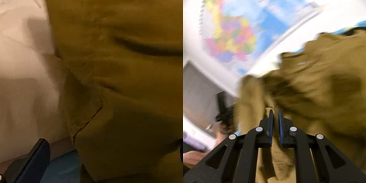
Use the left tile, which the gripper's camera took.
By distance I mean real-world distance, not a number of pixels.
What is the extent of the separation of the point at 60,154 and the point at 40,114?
0.167 feet

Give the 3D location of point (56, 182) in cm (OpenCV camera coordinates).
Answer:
(-3.6, 8.7, 16.8)

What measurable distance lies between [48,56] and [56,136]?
72 millimetres

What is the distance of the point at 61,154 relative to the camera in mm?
181

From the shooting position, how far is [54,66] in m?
0.167

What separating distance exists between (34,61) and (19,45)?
0.023 metres

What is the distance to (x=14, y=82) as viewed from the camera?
5.92 inches

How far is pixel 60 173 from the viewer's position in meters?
0.174

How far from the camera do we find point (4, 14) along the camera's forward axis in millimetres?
208

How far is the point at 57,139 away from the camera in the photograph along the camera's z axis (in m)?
0.171

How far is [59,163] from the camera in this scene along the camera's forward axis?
180 mm

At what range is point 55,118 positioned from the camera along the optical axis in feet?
0.531

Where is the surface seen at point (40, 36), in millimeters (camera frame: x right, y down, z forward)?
(-52, -54, 180)

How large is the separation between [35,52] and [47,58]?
0.013 meters

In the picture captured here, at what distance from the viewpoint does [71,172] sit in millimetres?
175

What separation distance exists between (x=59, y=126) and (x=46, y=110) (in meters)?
0.020

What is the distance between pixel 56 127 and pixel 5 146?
0.048m

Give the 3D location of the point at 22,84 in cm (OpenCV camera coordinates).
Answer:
(-5.8, -0.5, 15.2)
